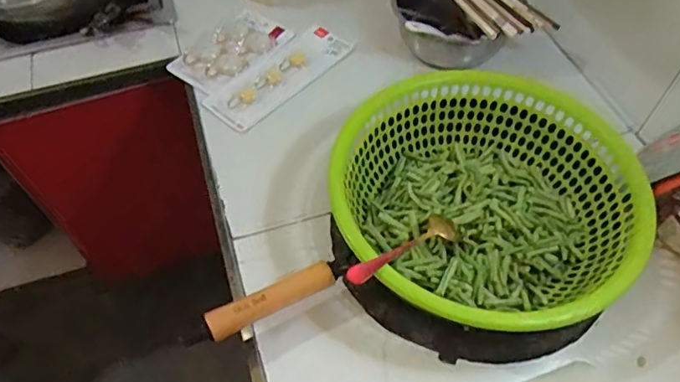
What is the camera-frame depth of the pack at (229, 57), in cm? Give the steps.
Edge pixels: (182, 80), (273, 21)
True size across the view ≈ 18.3 cm
Size in the image = sqrt((273 - 182)^2 + (80 - 21)^2) = 108 px
Focal length ≈ 530 px
Depth = focal length * true size / size in the image = 530 * 18.3 / 108 = 89.8 cm
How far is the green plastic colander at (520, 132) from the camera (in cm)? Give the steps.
Edge pixels: (328, 196), (653, 196)
True size across the view ≈ 40.1 cm
Size in the image = 653 - 328 = 325 px
Depth = focal length * true size / size in the image = 530 * 40.1 / 325 = 65.4 cm
